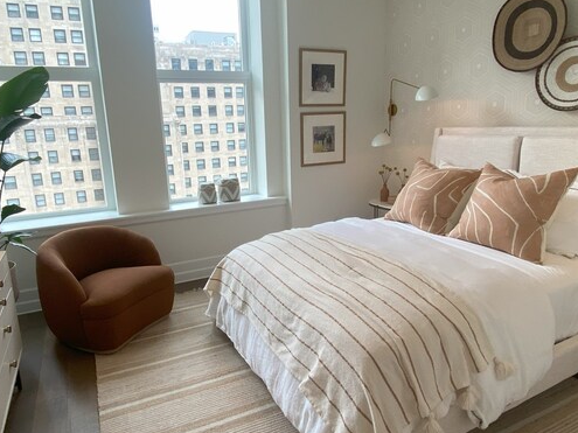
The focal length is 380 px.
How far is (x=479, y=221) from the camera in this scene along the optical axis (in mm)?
2229

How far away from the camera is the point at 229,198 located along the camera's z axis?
3557 mm

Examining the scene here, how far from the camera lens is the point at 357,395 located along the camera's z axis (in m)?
1.31

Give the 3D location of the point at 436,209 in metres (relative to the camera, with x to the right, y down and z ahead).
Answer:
(0.94, -0.05, 2.53)

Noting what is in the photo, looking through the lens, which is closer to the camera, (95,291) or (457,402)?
(457,402)

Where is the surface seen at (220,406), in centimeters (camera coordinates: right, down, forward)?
(-35, 96, 191)

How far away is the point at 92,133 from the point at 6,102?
37.1 inches

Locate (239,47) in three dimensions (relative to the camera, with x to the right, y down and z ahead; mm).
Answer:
(-477, -1622, 3594)

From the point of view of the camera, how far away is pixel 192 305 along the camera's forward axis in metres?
2.99

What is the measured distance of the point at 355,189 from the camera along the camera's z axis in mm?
4132

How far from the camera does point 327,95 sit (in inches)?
147

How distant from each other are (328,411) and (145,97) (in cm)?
273

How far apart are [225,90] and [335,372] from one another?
9.60 ft

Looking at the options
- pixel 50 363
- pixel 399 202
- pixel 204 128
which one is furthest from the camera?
pixel 204 128

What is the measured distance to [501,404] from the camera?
157 centimetres

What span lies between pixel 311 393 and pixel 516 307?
0.94 meters

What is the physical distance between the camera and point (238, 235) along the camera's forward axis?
3.64 metres

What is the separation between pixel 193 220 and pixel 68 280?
1358 mm

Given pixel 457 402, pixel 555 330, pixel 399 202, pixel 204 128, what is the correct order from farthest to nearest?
pixel 204 128
pixel 399 202
pixel 555 330
pixel 457 402

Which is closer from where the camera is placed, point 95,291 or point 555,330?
point 555,330

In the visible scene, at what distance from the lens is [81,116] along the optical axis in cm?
305

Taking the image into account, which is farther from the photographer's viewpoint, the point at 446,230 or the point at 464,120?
the point at 464,120

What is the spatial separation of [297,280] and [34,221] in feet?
7.91
